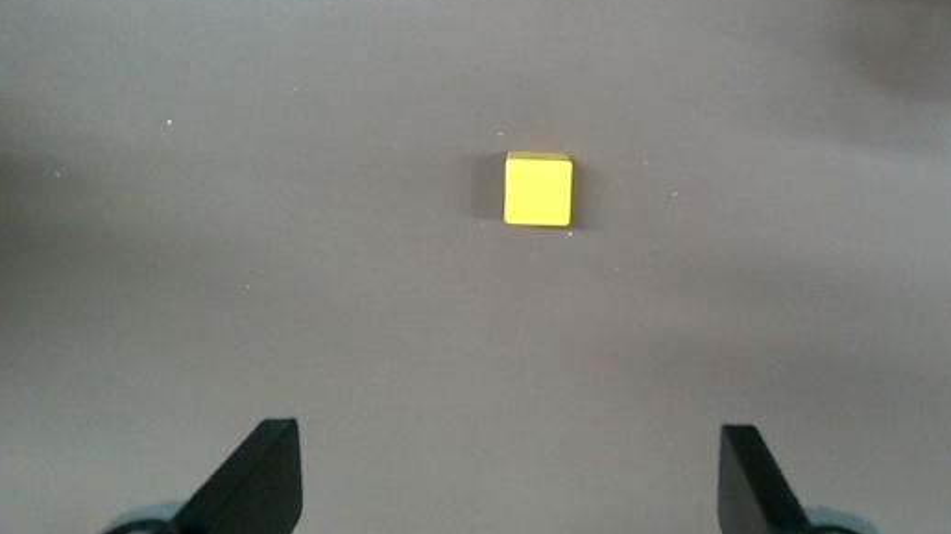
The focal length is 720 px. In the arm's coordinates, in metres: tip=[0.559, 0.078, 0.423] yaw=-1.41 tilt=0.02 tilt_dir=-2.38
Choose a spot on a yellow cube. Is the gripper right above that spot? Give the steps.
Yellow cube: pixel (536, 174)
Going straight down, the gripper lands at: (538, 194)
Gap right in the picture ≈ -0.001 m
Gap up in the picture ≈ 0.015 m
Picture right, in the arm's axes = (cos(yaw), sin(yaw)) = (cos(-1.41), sin(-1.41)) = (0.160, -0.987)
Picture up, in the arm's axes = (-sin(yaw), cos(yaw)) = (0.987, 0.160)
Move = gap right * picture right + gap up * picture up = -0.001 * (0.160, -0.987) + 0.015 * (0.987, 0.160) = (0.015, 0.003) m
Target = tip + move = (0.559, 0.078) + (0.015, 0.003) = (0.574, 0.081) m
Length of the move = sqrt(0.015^2 + 0.003^2) = 0.015 m
Lined up (within 0.02 m)? 0.015 < 0.02, so yes
